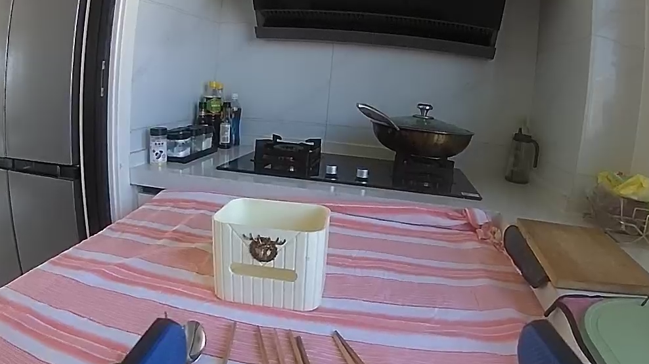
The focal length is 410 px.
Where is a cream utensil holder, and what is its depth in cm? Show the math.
Location: (267, 246)
Edge pixels: (213, 249), (326, 258)
Size in the image = √((326 - 213)² + (258 - 249)²) = 113 px
Actual size ≈ 16.2 cm
Distance from the camera = focal length × actual size / size in the image = 410 × 16.2 / 113 = 58.8 cm
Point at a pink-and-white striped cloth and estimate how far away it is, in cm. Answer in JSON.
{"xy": [424, 293], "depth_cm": 64.3}
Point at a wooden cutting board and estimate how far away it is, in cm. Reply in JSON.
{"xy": [578, 258], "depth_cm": 64.0}
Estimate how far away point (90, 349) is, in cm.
39.8
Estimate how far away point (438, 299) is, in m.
0.626
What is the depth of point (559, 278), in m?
0.561
